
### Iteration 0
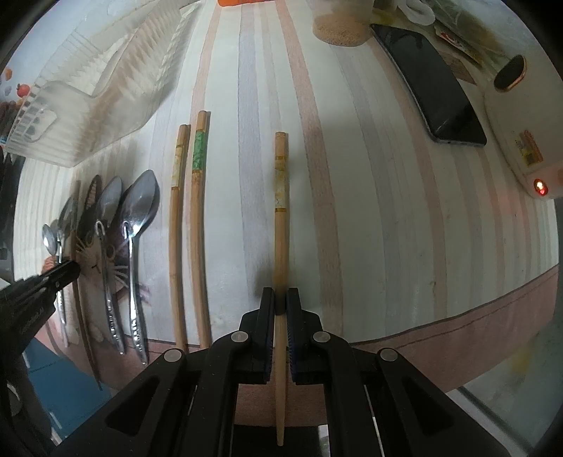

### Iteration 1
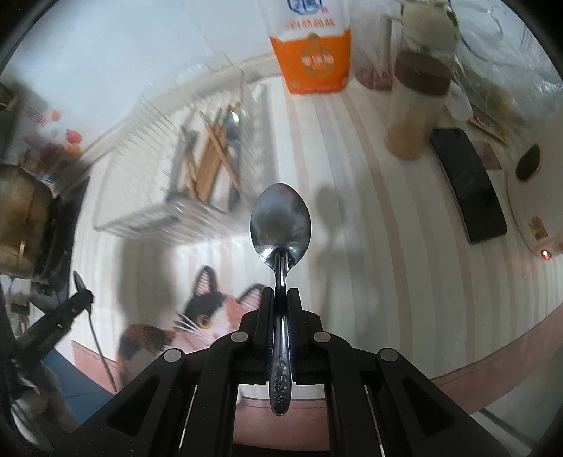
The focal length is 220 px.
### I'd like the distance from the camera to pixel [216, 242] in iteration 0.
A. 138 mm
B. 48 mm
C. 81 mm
A.

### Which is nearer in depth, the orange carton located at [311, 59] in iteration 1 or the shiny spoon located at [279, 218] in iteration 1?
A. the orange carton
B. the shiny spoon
B.

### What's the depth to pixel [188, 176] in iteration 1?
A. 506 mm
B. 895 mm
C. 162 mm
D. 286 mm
D.

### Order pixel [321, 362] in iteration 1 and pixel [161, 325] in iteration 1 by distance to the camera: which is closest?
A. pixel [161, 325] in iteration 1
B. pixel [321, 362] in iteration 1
B.

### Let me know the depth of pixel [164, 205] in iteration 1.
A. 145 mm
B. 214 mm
A.

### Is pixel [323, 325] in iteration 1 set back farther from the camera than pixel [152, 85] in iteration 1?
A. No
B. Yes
A.

